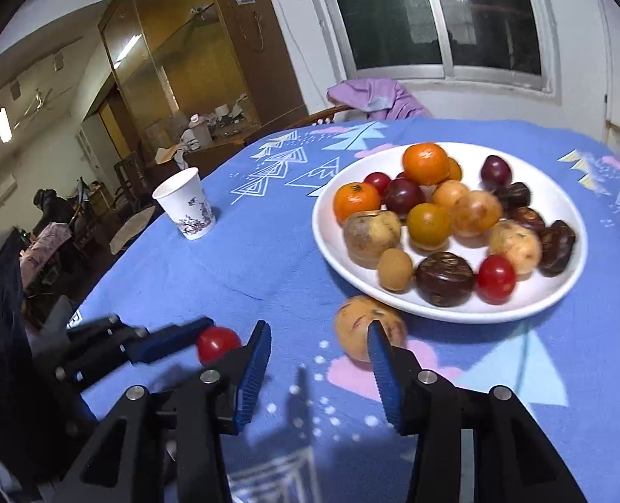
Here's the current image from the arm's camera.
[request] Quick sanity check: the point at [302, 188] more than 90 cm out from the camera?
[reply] no
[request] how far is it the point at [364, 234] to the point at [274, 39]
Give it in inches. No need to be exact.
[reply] approx. 55 in
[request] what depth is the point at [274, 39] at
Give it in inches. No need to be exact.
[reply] approx. 40 in
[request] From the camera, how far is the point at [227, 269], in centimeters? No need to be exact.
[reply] approx. 27 cm
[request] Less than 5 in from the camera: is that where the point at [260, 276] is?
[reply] no
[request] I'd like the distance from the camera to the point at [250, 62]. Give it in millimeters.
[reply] approx. 945 mm
